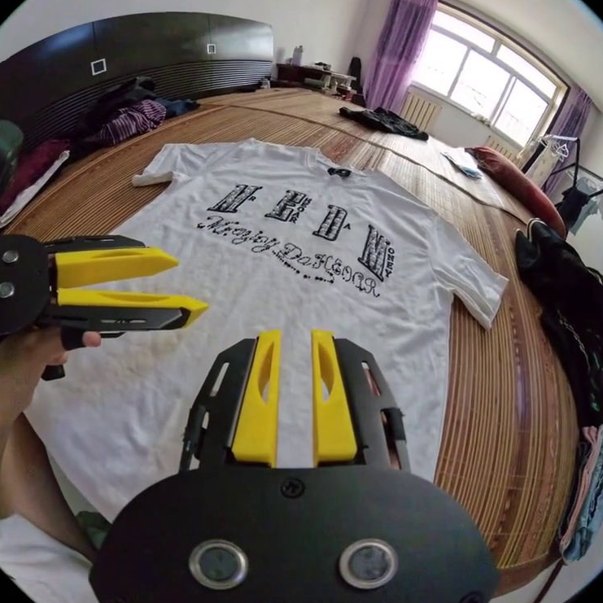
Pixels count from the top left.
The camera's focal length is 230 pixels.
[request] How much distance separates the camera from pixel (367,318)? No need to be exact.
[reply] 0.41 m
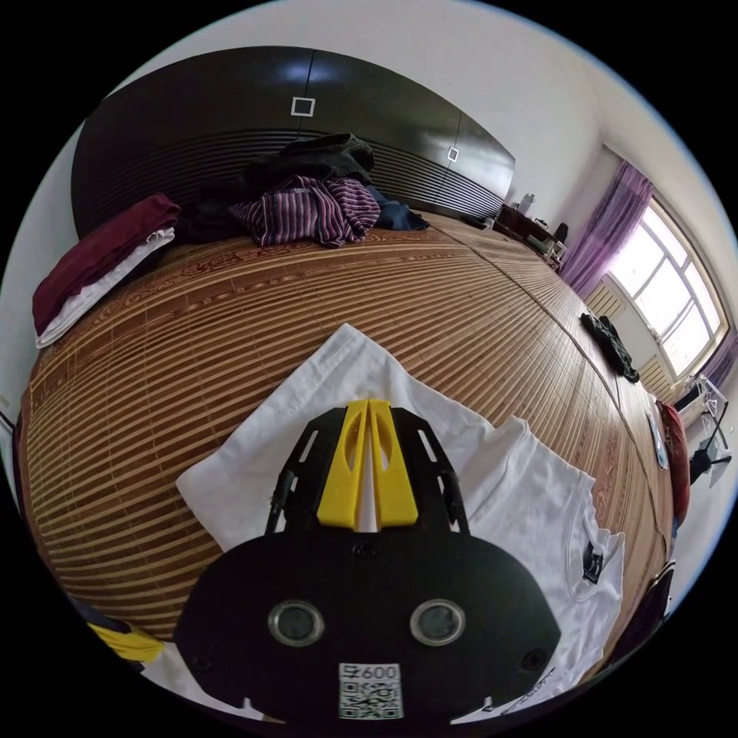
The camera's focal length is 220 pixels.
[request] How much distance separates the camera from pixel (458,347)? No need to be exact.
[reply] 0.35 m
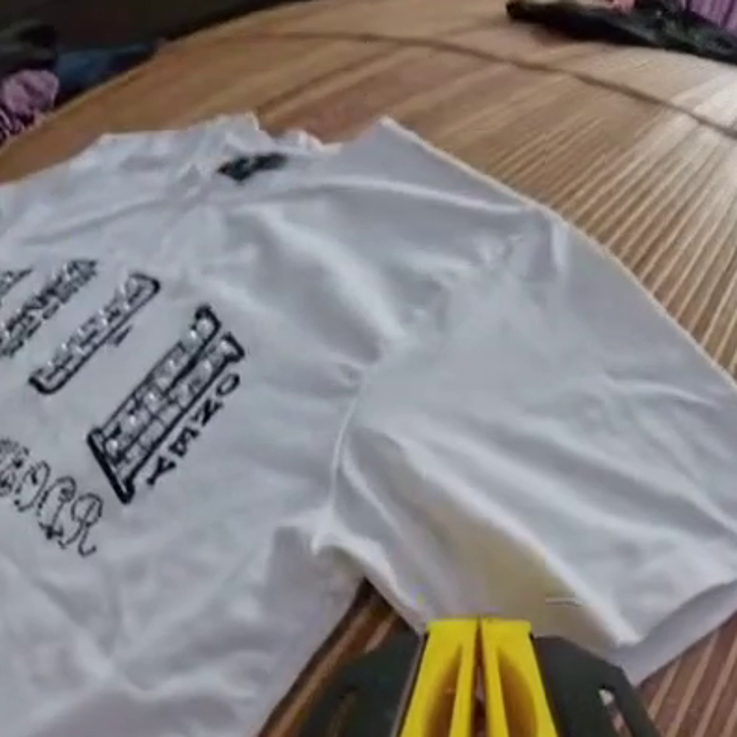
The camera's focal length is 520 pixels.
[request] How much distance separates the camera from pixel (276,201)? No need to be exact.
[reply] 0.54 m
